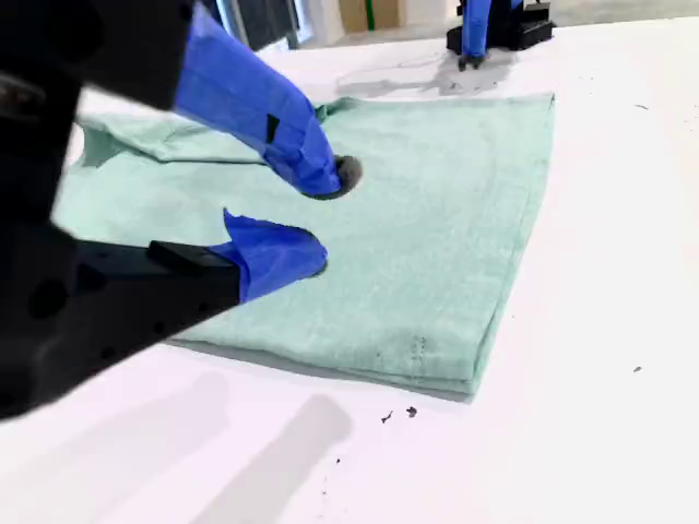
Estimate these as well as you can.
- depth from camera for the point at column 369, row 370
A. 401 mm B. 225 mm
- B
